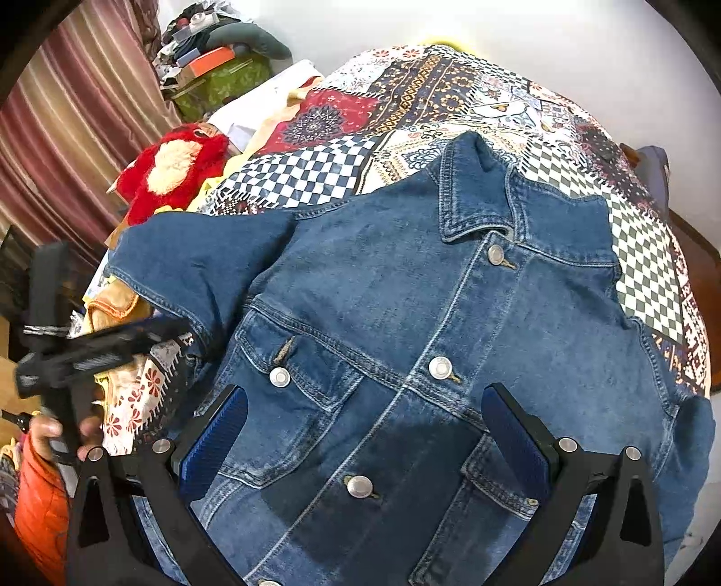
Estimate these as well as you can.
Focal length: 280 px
From where this photo was taken, how far away is the patchwork bed at (450, 94)? Give it in centimeters.
Approximately 36.7 cm.
Quick one: depth of the point at (501, 362)? Give it in centimeters.
Approximately 17.7 cm.
What's the depth of the point at (582, 265) in this frame? Give it in centimeters.
Approximately 17.8 cm.
Can you tell how far the point at (289, 239) is from the camera? Give it in centimeters.
Approximately 27.1 cm.
does the point at (450, 190) sit further than 35 cm away from the lens
Yes or no?
No.
Give me the range from the camera to the point at (270, 234). Give it in centimeters.
Approximately 26.3 cm.
Estimate depth: the point at (586, 305). Give it in centimeters.
Approximately 18.0 cm.
Find the distance between the point at (266, 432) and the camera. Give it in centimeters.
Approximately 18.9 cm.
